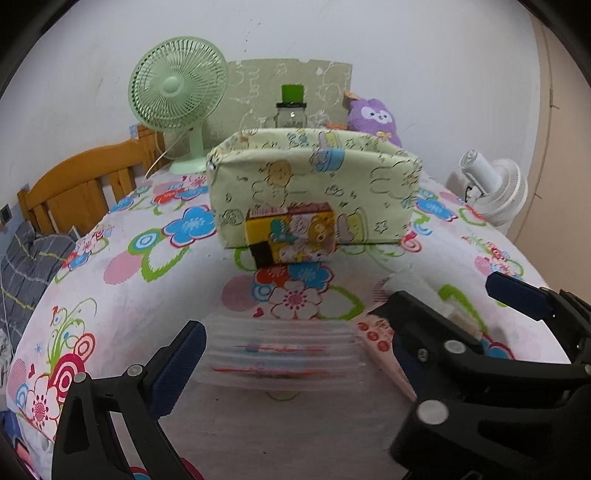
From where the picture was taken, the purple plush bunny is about 487 mm away.
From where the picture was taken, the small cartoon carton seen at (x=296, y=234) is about 182 mm away.
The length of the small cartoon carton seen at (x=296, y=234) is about 73 mm.
